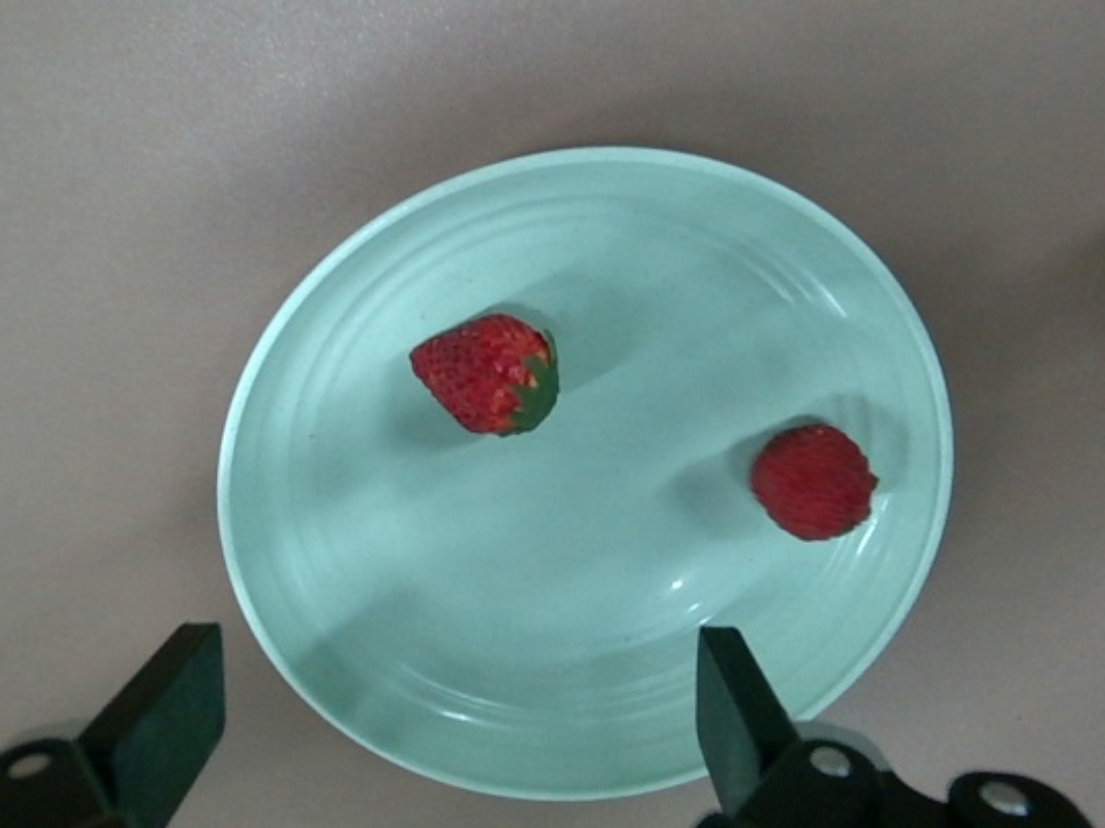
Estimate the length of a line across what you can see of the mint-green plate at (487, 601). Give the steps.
Actual size ≈ 19.3 cm
Opposite edges: (261, 645), (907, 298)
Apparent size = √((907 - 261)² + (645 - 298)²) = 733 px
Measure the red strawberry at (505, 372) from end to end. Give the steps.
Actual size ≈ 3.2 cm
Opposite edges: (435, 396), (555, 356)
Apparent size = √((555 - 435)² + (396 - 356)²) = 126 px
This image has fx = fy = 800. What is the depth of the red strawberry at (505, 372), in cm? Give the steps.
Distance = focal length · actual size / apparent size = 800 · 3.2 / 126 = 20.3 cm
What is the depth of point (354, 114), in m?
0.204
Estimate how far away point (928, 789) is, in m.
0.287
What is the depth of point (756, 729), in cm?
11.5
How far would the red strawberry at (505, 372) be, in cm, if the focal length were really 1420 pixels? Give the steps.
Distance = focal length · actual size / apparent size = 1420 · 3.2 / 126 = 36.1 cm
